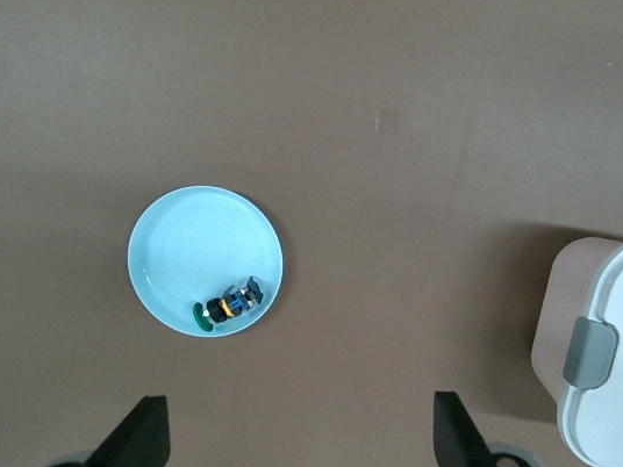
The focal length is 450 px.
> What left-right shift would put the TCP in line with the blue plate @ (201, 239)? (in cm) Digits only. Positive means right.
-15.0
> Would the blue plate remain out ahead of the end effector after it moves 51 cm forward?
No.
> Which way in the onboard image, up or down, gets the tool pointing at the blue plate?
up
